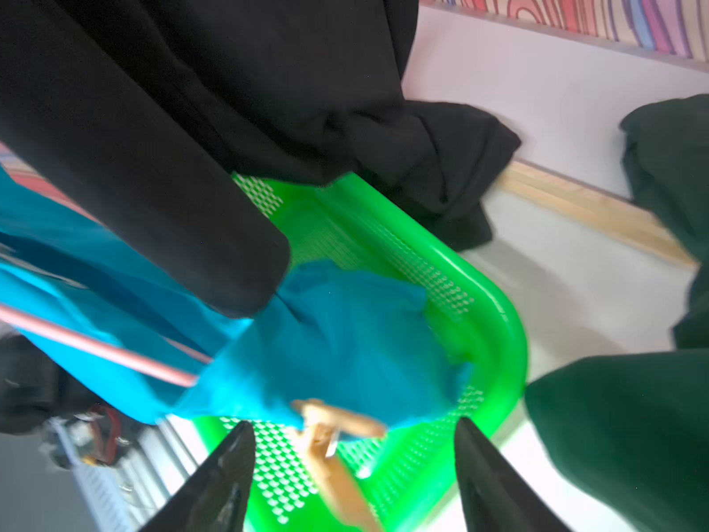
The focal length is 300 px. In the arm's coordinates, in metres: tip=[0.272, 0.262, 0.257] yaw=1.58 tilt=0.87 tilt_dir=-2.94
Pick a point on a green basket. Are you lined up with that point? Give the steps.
Green basket: pixel (340, 222)
Going straight down, the gripper lands at: (407, 407)
Error right in the picture ≈ -0.077 m
Error up in the picture ≈ 0.209 m
Picture right, in the arm's axes = (cos(yaw), sin(yaw)) = (cos(1.58), sin(1.58)) = (-0.009, 1.000)
Picture up, in the arm's axes = (-sin(yaw), cos(yaw)) = (-1.000, -0.009)
Move = error right · picture right + error up · picture up = -0.077 · (-0.009, 1.000) + 0.209 · (-1.000, -0.009) = (-0.208, -0.079) m
Goal = tip + move = (0.272, 0.262) + (-0.208, -0.079) = (0.064, 0.183) m
Length of the move = √((-0.208)² + (-0.079)²) = 0.222 m
Lined up (within 0.02 m)? 0.222 ≥ 0.02, so no
